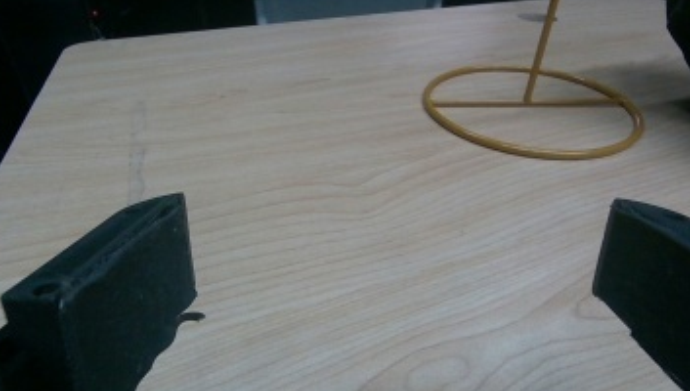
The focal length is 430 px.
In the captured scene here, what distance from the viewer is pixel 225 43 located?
0.468 meters

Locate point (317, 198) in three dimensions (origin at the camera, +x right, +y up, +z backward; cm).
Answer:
(-1.5, -0.2, -23.9)

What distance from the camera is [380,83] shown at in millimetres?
374

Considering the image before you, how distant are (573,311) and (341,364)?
3.90 inches

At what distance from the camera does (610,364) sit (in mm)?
154

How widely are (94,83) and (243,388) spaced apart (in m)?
0.342

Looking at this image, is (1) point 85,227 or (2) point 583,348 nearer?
(2) point 583,348

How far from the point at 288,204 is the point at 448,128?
0.437 feet

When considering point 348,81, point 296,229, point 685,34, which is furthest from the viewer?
point 348,81

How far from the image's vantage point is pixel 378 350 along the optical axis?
0.161 metres

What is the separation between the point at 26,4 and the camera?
1203mm

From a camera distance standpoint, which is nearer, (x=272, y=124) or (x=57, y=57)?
(x=272, y=124)

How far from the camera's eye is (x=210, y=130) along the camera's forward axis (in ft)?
1.007

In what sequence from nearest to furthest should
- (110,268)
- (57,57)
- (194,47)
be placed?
(110,268), (194,47), (57,57)

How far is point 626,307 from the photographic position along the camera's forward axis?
3.29 inches

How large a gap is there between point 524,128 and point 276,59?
250mm

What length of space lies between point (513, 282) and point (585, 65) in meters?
0.315

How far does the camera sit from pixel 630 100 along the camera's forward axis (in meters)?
0.324

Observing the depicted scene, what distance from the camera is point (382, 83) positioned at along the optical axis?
1.227ft

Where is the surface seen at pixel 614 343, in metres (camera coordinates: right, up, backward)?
(0.104, -0.057, -0.160)

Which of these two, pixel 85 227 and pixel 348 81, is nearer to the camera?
pixel 85 227

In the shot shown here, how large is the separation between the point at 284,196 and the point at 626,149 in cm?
22.6

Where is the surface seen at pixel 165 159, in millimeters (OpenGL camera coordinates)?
(-116, 23, -277)
